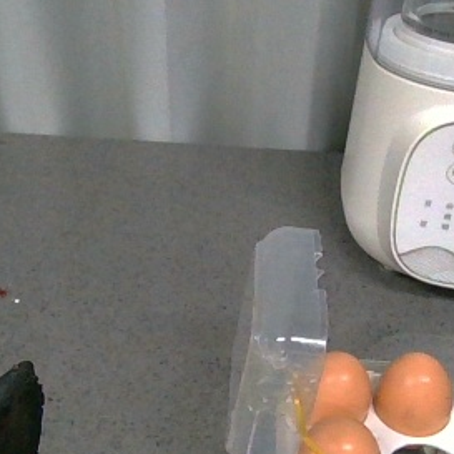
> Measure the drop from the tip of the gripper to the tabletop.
21.8 centimetres
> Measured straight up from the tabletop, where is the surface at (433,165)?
11.7 centimetres
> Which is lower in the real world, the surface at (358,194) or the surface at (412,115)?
the surface at (358,194)
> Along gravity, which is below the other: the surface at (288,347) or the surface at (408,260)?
the surface at (408,260)
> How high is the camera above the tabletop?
28.7 centimetres
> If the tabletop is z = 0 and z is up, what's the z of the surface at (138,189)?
0.0 centimetres
